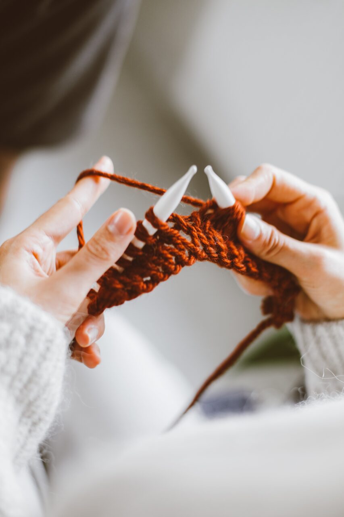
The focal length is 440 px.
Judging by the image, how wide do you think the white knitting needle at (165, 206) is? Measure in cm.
Approx. 1.4 centimetres.
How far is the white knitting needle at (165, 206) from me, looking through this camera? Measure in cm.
Approx. 32.5 centimetres.
